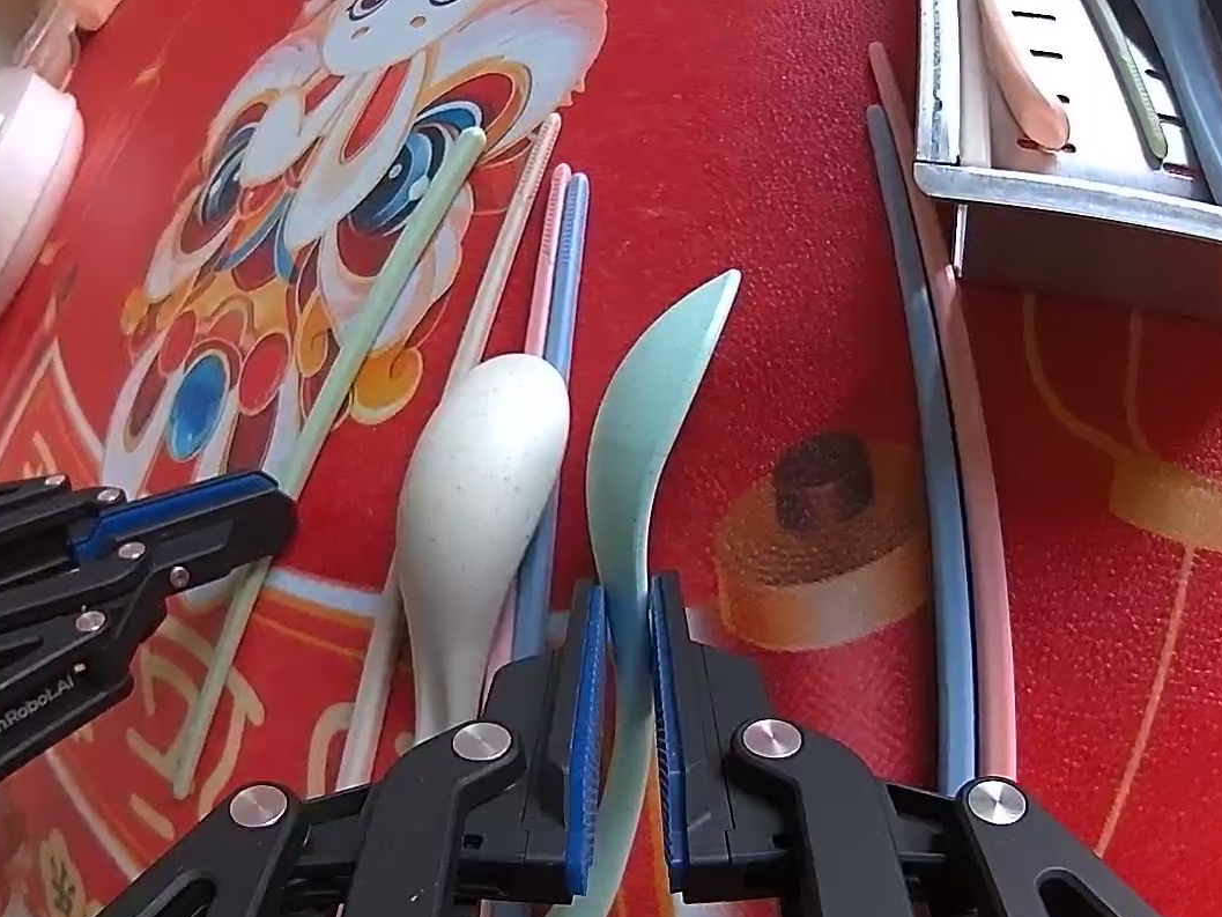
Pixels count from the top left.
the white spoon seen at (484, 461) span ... 74 mm
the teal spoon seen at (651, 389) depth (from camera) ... 129 mm
